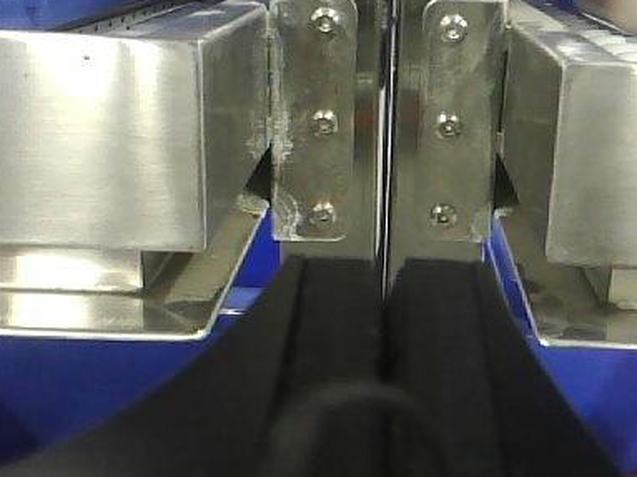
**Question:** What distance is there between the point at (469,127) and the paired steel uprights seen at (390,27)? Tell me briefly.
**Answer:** Roughly 5.9 cm.

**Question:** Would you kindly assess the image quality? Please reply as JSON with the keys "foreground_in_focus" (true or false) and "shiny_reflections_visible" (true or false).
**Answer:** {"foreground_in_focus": false, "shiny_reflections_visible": true}

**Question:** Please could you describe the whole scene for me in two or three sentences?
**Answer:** Two shiny metal assemblies stand side by side in a nearly mirrored arrangement, with upright plates meeting in the middle and box-like metal parts on the left and right. Each of the central plates is fastened with three screws in a vertical row. Dark, blurry shapes, probably the gripper's, fill the lower middle of the view against a blue background.

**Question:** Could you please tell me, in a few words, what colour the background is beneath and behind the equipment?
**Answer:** Deep blue

